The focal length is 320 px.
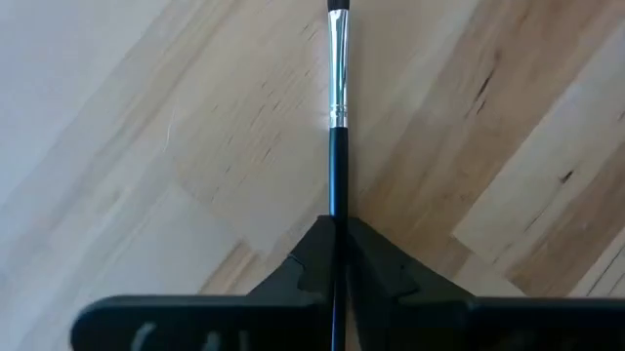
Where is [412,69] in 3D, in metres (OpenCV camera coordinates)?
(0.034, -0.038, 0.110)

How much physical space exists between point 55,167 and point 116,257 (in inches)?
1.58

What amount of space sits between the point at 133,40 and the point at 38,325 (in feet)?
0.36

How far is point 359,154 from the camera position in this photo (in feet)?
0.36

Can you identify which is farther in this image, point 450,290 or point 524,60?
point 524,60

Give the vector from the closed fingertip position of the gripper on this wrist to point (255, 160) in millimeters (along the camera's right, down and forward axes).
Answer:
(-31, -25, 2)

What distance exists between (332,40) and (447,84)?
0.04 metres

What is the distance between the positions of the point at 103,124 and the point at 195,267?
6.2 centimetres

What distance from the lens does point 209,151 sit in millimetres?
112

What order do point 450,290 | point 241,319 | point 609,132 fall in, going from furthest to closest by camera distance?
point 609,132
point 450,290
point 241,319

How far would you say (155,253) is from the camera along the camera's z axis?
11.2cm

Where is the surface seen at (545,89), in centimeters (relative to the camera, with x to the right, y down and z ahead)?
(8.0, -3.1, 10.8)

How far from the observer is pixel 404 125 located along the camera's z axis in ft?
0.36

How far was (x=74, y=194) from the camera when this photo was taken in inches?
4.47

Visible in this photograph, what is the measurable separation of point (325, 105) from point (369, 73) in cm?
1.9

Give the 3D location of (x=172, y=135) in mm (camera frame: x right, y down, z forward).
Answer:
(-51, -16, 113)

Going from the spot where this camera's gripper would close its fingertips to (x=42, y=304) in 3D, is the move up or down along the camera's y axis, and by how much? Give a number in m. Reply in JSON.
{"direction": "down", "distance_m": 0.027}

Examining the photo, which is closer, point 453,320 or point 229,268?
point 453,320

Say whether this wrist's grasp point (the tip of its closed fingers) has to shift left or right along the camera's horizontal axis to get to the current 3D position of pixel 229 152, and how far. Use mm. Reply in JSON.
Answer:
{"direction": "left", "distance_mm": 40}

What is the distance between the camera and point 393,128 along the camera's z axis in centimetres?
11.0

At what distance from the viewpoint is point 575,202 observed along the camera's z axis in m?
0.11

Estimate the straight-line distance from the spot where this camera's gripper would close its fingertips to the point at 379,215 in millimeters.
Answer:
14

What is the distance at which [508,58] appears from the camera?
4.29 inches

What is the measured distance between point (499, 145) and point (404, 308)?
0.08 m

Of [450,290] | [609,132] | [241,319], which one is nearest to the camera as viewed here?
[241,319]

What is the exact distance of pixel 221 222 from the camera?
11.1 cm
